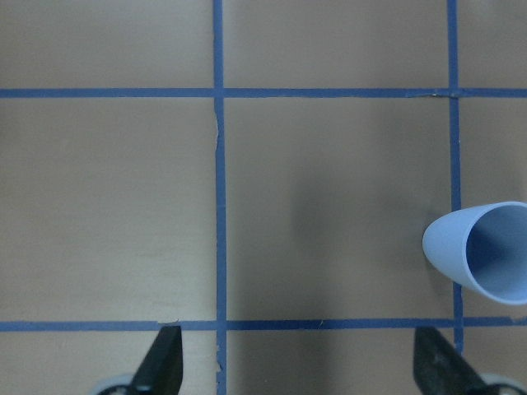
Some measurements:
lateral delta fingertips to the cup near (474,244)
7.8 in to the right, roughly.

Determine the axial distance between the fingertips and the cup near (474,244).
About 8.9 in along the axis.

